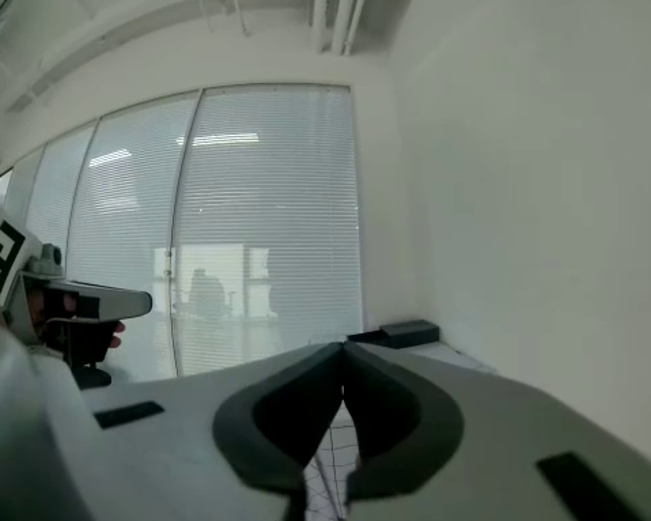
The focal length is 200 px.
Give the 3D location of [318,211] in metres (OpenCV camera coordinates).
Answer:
(-0.039, -0.267, 1.098)

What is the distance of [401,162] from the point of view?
1.111m

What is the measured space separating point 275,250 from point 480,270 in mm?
932

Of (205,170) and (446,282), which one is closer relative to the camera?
(446,282)

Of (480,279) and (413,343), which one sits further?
(413,343)

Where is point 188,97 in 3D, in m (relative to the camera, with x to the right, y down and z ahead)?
(-1.003, -1.123, 1.061)

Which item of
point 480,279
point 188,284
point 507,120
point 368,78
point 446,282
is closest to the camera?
point 507,120

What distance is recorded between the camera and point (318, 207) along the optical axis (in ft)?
3.604

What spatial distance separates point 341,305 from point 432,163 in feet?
2.788

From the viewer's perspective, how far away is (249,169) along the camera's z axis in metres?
1.078

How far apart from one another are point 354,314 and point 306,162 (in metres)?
0.899

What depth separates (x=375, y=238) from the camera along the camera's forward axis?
108.2 centimetres

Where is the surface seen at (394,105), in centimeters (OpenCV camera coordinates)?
(46.1, -106.5, 113.4)

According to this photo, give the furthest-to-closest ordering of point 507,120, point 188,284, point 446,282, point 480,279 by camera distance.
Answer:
1. point 188,284
2. point 446,282
3. point 480,279
4. point 507,120

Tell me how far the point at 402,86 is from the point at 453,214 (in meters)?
0.961

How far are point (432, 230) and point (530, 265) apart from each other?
50.4 centimetres

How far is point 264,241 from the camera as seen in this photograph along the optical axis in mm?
1069

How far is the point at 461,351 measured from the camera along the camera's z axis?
0.671 metres

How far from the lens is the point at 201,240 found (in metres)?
1.042

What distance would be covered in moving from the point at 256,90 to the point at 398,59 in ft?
3.301

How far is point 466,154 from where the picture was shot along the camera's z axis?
23.64 inches

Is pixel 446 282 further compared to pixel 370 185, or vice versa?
pixel 370 185

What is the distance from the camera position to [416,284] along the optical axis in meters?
1.048
